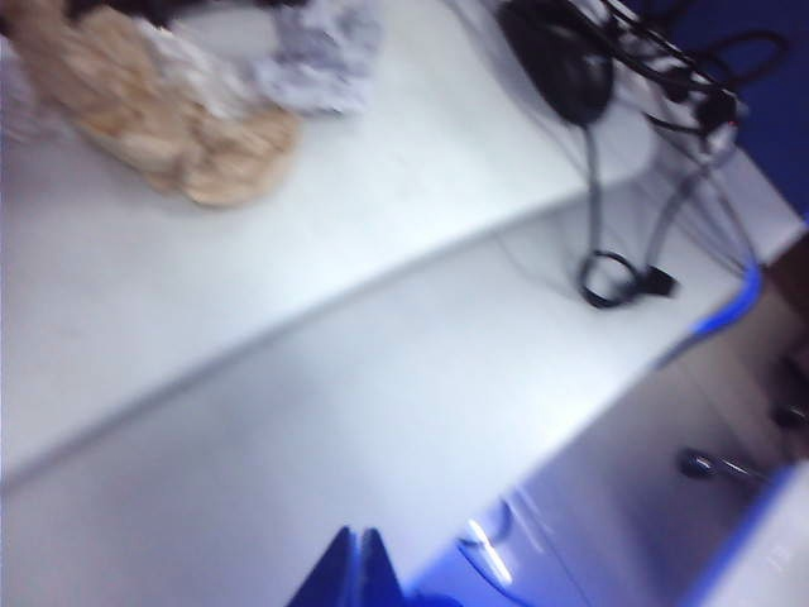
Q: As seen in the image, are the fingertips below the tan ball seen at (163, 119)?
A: Yes.
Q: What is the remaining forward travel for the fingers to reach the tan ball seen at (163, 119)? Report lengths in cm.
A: 18.4 centimetres ahead.
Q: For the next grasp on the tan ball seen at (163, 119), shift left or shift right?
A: I'm going with left.
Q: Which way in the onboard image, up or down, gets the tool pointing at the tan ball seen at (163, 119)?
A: In the picture, up.
